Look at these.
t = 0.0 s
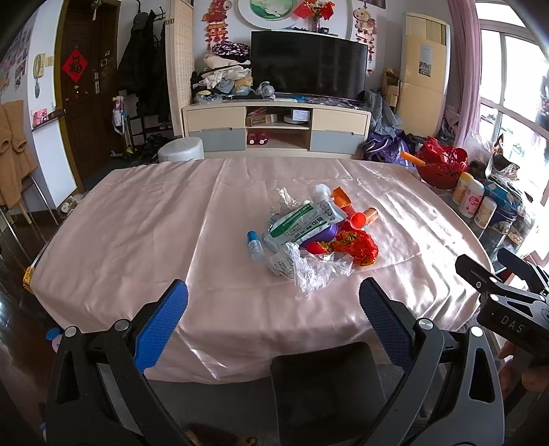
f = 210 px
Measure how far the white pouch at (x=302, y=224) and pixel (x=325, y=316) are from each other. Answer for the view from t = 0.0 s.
0.139 meters
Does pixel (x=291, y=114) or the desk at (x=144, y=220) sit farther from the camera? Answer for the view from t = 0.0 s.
Pixel (x=291, y=114)
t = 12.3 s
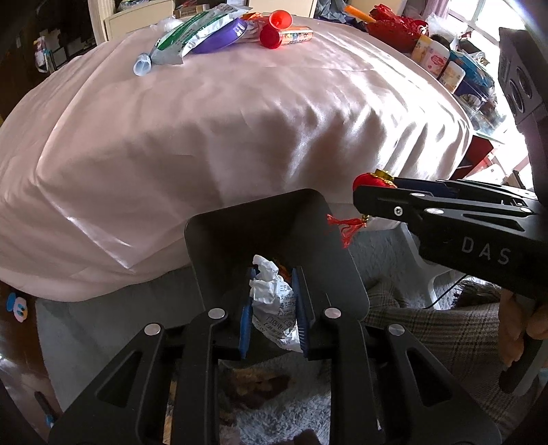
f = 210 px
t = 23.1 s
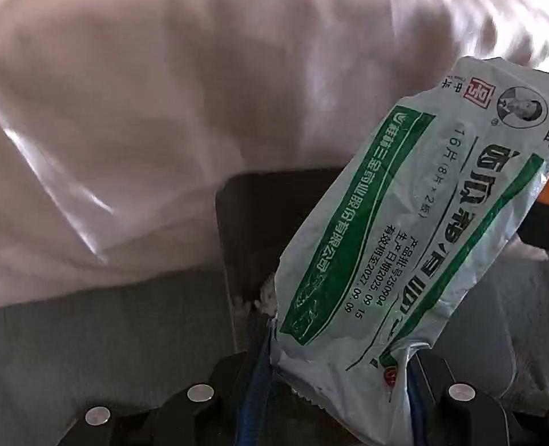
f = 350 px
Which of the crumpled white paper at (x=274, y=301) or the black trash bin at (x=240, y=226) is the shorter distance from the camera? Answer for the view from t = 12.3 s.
The crumpled white paper
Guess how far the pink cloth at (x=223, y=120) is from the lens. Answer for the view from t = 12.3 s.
0.129 meters
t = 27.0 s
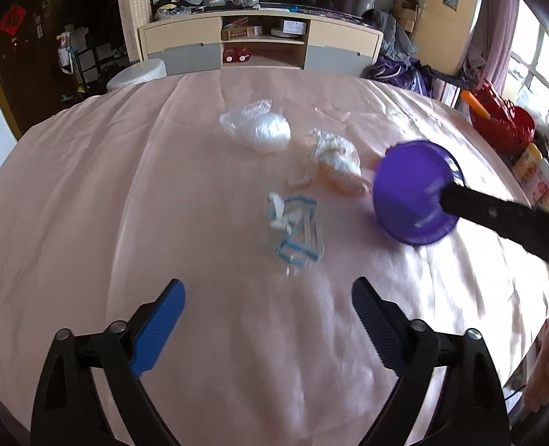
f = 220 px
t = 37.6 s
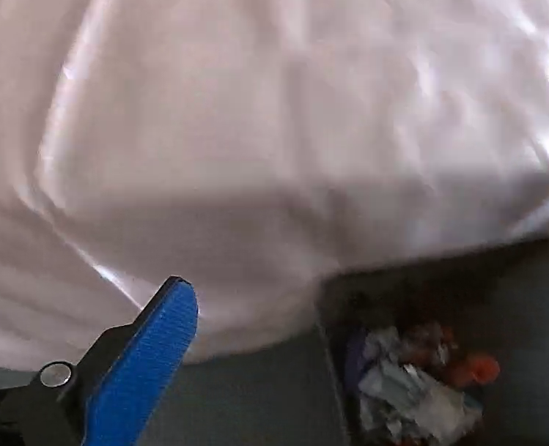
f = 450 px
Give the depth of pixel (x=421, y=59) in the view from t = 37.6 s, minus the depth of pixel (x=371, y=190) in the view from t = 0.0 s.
-0.300 meters
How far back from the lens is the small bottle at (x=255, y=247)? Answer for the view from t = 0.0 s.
0.303 meters
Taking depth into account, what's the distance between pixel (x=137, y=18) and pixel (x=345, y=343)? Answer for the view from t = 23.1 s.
0.134 meters
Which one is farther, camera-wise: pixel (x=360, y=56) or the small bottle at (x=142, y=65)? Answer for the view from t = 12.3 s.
Pixel (x=360, y=56)
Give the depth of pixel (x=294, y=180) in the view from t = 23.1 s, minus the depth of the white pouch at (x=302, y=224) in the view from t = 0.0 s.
-0.074 meters
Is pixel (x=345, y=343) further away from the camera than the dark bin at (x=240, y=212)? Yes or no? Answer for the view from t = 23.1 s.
No
